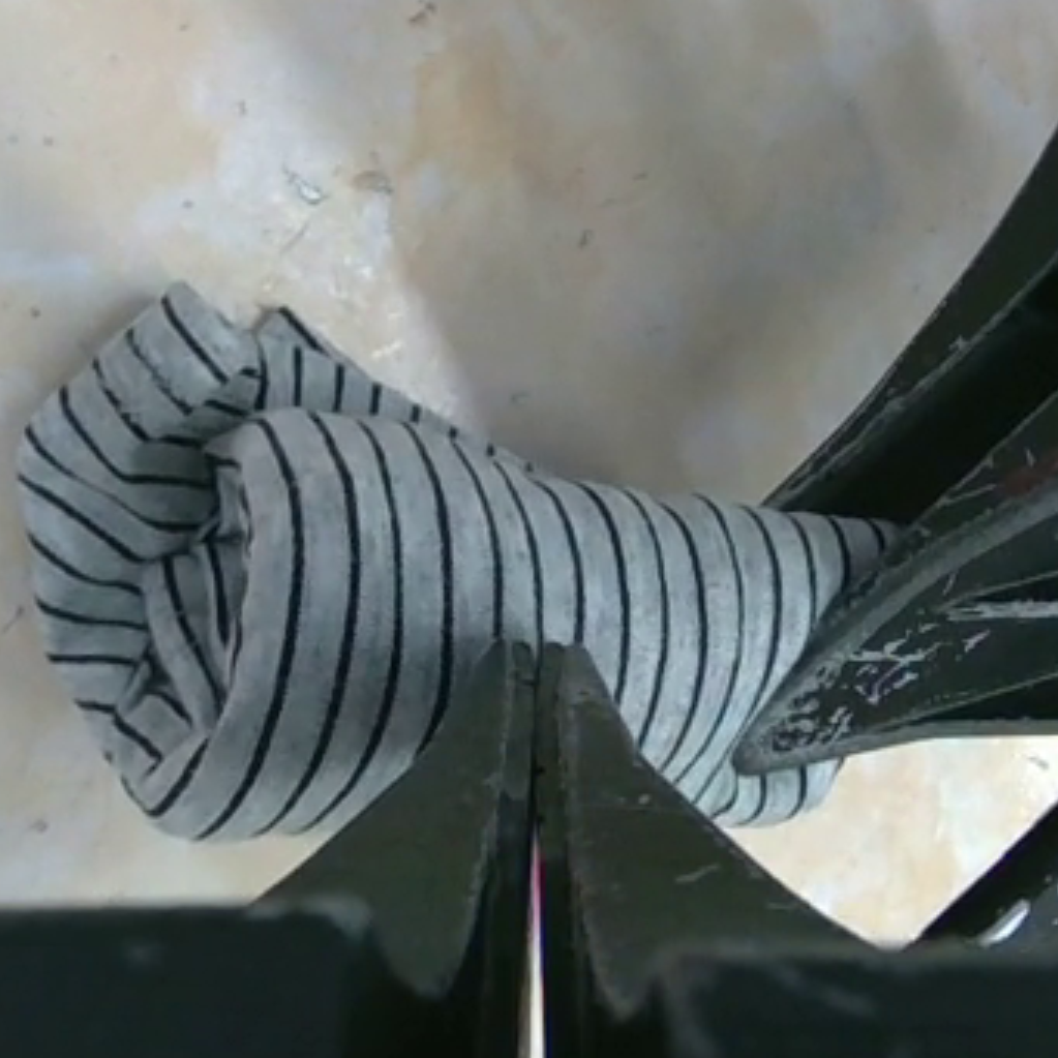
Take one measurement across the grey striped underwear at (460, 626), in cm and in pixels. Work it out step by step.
Physical size: about 9.8 cm
Edges: (25, 524), (762, 697)
Size in pixels = sqrt((762 - 25)^2 + (697 - 524)^2) = 757 px
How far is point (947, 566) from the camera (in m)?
0.17
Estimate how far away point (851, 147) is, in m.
0.24
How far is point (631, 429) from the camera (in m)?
0.22
